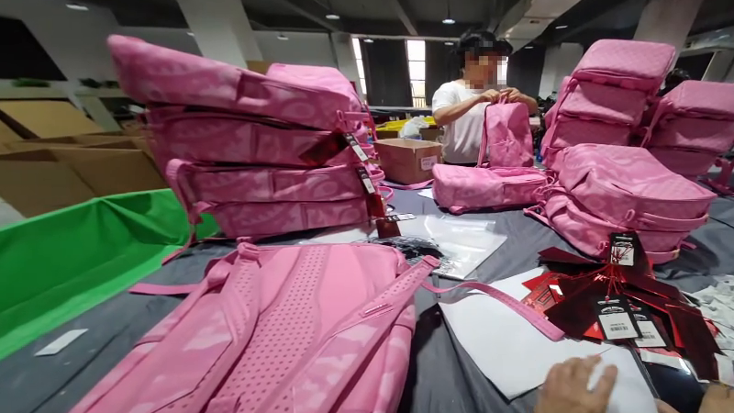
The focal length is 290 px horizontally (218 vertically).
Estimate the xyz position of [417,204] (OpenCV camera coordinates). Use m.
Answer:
(0.196, -0.013, 1.143)

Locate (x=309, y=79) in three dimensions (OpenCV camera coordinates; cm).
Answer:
(-20.1, -68.9, 146.9)

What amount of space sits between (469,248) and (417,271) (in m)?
0.337

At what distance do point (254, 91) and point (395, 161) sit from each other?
66.2cm

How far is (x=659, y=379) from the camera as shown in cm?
27.3

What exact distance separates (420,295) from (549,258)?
0.368 meters

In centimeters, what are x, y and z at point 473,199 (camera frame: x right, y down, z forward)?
(37.0, -4.0, 99.1)

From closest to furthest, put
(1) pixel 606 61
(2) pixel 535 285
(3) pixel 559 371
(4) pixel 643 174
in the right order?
(3) pixel 559 371
(2) pixel 535 285
(4) pixel 643 174
(1) pixel 606 61

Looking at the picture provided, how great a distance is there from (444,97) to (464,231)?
3.418 ft

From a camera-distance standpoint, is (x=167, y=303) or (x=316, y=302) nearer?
(x=316, y=302)

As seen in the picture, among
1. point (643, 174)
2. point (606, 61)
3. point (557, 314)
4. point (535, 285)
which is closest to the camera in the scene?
point (557, 314)

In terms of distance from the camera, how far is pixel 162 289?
79.5 cm

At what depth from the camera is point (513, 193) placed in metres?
0.969

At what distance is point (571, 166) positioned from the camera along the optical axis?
788 millimetres

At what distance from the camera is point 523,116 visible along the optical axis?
1.310 m

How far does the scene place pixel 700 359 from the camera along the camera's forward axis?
278 mm

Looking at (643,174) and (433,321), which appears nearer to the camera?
(433,321)

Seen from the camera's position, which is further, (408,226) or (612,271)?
(408,226)

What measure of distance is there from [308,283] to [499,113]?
1253 mm

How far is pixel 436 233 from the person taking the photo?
871 mm

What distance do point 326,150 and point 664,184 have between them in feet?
3.143

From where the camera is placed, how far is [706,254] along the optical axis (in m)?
0.537

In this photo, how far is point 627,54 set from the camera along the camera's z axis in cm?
82.7
